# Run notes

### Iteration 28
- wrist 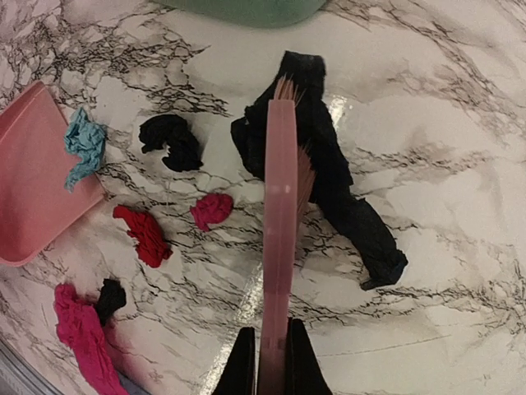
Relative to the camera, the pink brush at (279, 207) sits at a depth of 84 mm.
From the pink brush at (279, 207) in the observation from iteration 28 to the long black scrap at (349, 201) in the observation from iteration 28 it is 103 mm.
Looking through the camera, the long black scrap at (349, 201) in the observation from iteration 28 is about 173 mm away.

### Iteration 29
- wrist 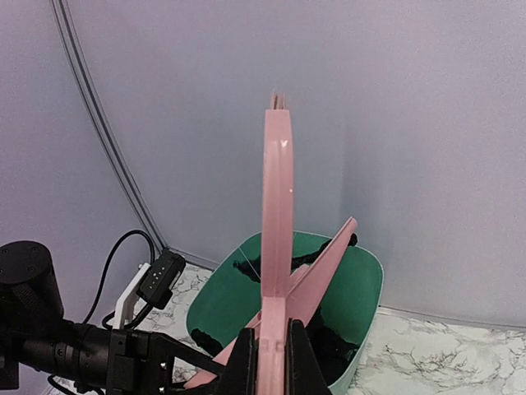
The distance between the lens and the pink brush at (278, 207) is 84 mm.

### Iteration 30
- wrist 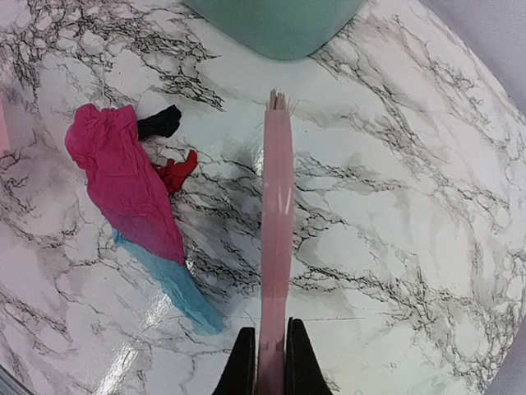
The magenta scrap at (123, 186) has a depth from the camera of 202 mm.
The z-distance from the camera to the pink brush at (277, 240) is 86 mm.

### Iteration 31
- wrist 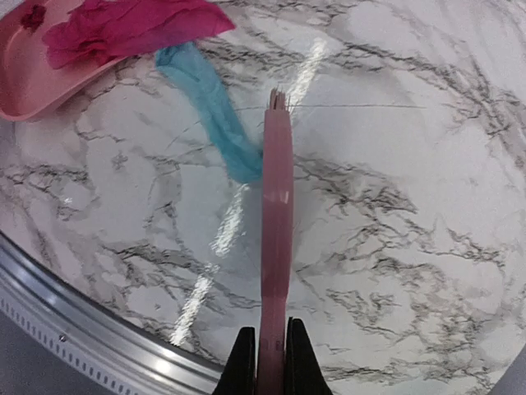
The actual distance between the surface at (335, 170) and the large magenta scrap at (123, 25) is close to 209 mm.
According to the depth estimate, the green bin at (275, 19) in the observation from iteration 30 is 188 mm from the camera.

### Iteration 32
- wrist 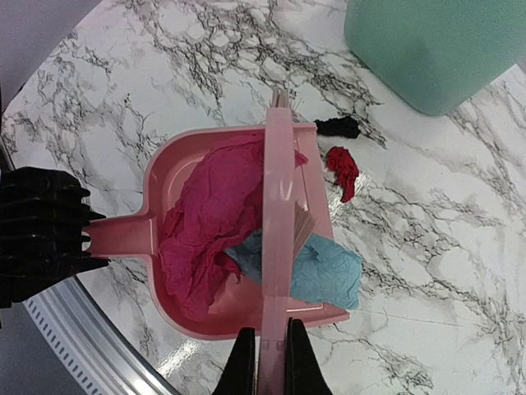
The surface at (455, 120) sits 297 mm from the camera.
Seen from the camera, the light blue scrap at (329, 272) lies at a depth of 165 mm.

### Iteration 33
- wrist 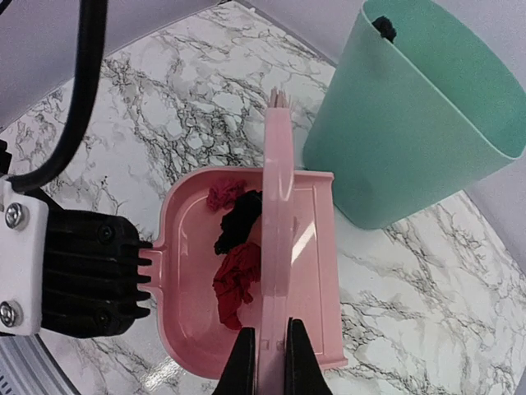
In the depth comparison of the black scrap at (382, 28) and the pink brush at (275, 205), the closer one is the pink brush.
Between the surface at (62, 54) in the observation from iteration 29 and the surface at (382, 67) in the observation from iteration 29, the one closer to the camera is the surface at (382, 67) in the observation from iteration 29.
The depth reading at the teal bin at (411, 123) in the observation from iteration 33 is 211 mm.
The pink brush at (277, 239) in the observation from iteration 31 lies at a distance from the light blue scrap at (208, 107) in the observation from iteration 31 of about 151 mm.
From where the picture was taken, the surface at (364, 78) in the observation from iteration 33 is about 227 mm away.
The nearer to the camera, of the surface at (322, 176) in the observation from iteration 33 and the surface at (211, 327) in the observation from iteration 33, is the surface at (211, 327) in the observation from iteration 33.
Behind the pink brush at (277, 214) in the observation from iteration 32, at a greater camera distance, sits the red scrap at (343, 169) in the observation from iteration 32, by 201 mm.
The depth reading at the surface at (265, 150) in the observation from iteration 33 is 91 mm.
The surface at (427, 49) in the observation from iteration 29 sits 254 mm from the camera.
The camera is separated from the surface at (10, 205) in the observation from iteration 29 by 454 mm.
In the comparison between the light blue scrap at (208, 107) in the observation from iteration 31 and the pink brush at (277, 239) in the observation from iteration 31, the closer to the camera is the pink brush.
